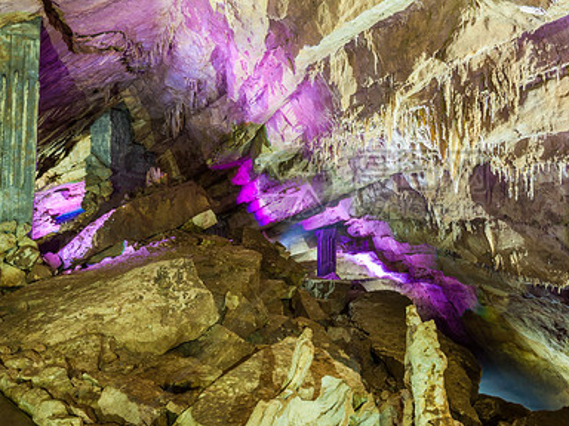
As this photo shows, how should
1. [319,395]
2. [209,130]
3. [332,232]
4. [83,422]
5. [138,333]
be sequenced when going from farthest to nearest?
1. [332,232]
2. [209,130]
3. [138,333]
4. [83,422]
5. [319,395]

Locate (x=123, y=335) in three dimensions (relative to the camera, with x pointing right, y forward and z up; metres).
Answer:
(-1.86, 6.81, -1.46)

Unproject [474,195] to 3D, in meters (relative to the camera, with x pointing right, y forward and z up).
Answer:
(3.54, 8.99, 0.32)

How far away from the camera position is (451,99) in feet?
23.5

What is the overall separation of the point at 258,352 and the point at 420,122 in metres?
4.39

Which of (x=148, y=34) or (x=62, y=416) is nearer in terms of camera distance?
(x=62, y=416)

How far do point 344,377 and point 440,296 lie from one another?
507 inches

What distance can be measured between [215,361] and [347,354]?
2972 mm

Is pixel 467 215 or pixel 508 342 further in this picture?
pixel 508 342

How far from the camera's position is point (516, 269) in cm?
913

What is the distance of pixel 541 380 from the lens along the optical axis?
13413mm

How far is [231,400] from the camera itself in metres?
4.93

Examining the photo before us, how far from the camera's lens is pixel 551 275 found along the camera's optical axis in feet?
27.4

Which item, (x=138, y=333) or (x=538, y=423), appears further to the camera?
(x=538, y=423)

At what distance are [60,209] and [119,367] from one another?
19960mm

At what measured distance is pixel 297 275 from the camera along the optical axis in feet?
40.4

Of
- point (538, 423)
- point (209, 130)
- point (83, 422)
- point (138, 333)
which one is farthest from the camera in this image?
point (209, 130)

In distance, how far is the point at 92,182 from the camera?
54.2ft

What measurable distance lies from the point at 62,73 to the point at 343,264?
10.7m

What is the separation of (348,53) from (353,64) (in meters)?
0.18

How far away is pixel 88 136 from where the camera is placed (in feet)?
62.4

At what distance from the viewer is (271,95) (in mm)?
10230

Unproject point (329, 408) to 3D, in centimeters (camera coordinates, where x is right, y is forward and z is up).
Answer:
(35, 364, -135)
